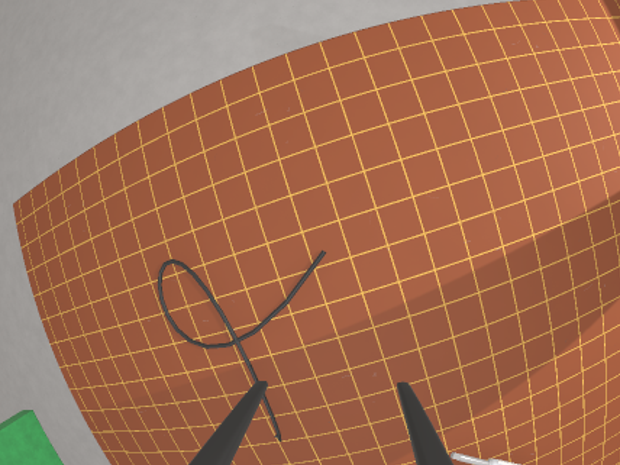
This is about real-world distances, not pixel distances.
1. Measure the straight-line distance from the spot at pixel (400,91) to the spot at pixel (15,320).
1803 mm
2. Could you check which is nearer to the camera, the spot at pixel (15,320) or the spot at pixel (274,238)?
The spot at pixel (274,238)
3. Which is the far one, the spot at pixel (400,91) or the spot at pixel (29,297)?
The spot at pixel (29,297)
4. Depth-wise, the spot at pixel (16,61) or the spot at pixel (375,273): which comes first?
The spot at pixel (375,273)
